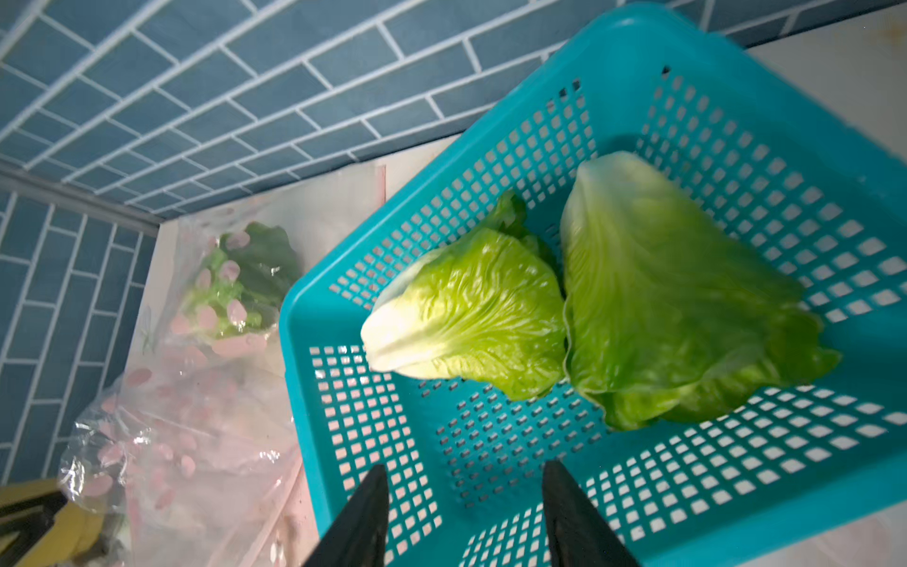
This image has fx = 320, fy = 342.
sideways offset of the teal basket near (303, 416) from fingertips (cm): left by 12.2
fingertip plane to the teal basket near (303, 416) (cm): 11.7
